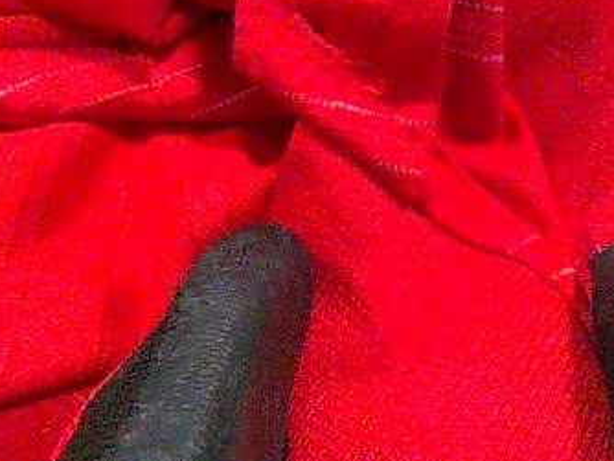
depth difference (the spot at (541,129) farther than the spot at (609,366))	2.5 cm
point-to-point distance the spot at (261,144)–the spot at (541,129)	4.3 cm
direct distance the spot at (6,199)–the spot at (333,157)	4.5 cm
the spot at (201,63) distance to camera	11.8 cm
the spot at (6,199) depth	10.6 cm
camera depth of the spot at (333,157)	10.4 cm
